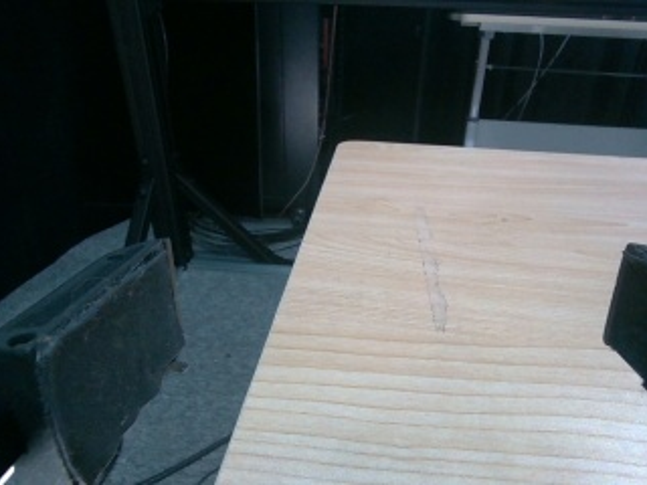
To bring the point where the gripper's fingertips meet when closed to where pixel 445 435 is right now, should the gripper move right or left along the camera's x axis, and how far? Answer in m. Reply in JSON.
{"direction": "right", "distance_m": 0.028}

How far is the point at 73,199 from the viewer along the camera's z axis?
4.169 ft

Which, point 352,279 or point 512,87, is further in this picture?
point 512,87

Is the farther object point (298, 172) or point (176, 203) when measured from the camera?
point (298, 172)

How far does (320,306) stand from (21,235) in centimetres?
117.7

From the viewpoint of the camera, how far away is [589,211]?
0.339 m

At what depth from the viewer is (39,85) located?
1113 mm

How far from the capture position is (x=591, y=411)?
0.165m

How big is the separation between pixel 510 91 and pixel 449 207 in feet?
4.785

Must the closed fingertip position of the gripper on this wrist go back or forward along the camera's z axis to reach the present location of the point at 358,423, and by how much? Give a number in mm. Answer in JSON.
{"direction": "forward", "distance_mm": 51}

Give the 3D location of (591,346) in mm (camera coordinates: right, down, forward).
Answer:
(127, 49, 198)

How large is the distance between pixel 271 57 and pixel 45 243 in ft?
2.725

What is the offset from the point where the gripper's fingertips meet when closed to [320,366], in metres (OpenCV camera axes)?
(-0.018, 0.046, 0.077)

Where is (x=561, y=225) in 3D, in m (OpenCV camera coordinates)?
(0.177, -0.013, 0.315)

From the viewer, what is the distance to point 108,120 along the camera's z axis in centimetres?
134.5

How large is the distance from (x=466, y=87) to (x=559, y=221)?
4.550 feet

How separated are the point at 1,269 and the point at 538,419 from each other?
49.89 inches

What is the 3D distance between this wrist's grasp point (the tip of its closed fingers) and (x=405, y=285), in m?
0.137

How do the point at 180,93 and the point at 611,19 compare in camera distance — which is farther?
the point at 180,93

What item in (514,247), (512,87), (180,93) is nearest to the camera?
(514,247)

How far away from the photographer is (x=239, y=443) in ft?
0.512

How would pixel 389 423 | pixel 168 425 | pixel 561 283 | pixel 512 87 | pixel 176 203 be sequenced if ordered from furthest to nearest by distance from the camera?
1. pixel 512 87
2. pixel 176 203
3. pixel 168 425
4. pixel 561 283
5. pixel 389 423

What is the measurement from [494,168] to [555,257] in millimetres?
186

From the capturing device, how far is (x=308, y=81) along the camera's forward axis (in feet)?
4.604

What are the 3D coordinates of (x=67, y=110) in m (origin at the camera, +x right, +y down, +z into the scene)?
(-0.674, -0.351, 1.202)

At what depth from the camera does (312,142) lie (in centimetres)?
149.8

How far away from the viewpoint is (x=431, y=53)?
149.8cm
